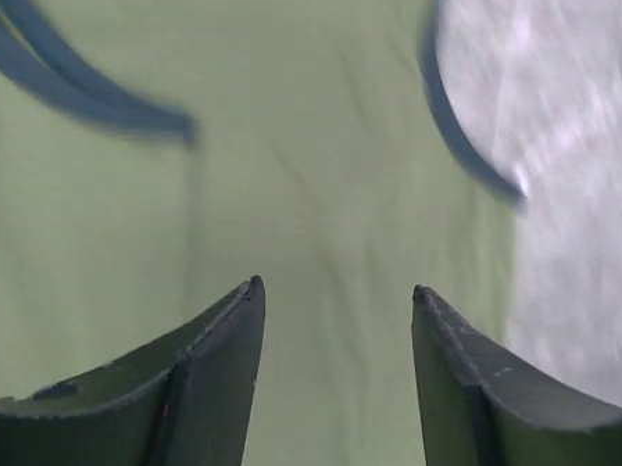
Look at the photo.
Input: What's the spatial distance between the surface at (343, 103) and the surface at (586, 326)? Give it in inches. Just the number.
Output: 11.1
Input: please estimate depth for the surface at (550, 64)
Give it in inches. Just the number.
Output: 16.6
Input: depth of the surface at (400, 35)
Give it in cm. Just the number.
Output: 37.2
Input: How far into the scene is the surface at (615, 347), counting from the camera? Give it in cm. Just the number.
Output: 45.5
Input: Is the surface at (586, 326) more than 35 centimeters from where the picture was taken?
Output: yep
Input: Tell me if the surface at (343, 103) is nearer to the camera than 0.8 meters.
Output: yep
